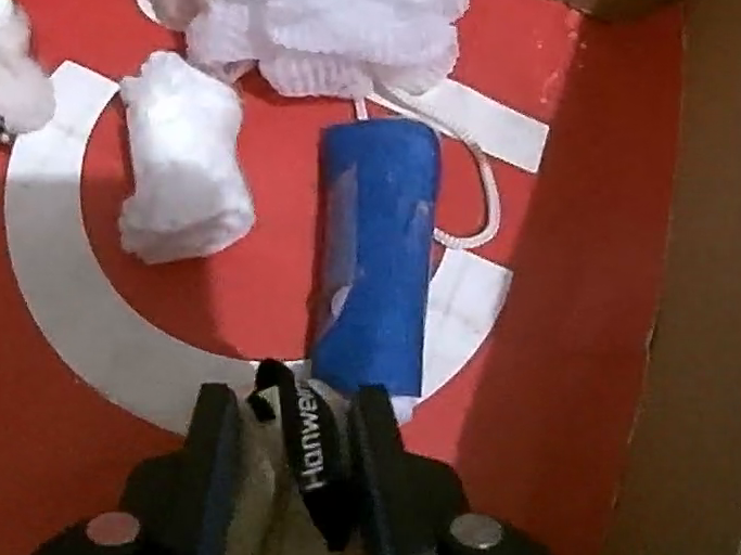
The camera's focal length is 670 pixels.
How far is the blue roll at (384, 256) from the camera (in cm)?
15.7
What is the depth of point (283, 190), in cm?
17.1
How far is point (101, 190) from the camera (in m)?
0.163
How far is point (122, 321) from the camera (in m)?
0.149
